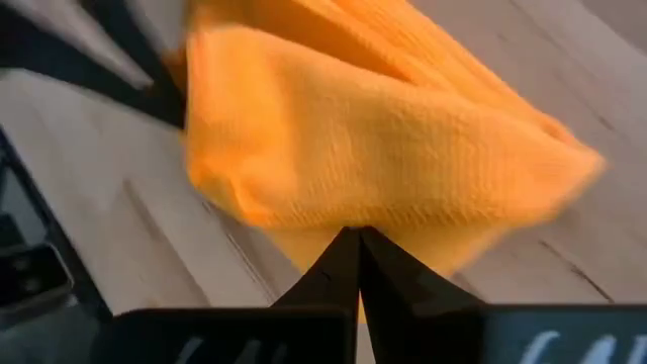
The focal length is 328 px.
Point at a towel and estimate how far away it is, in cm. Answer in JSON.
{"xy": [374, 142], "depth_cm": 11.3}
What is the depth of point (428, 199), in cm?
10.7
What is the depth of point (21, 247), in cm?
23.3
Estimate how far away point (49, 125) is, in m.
0.247
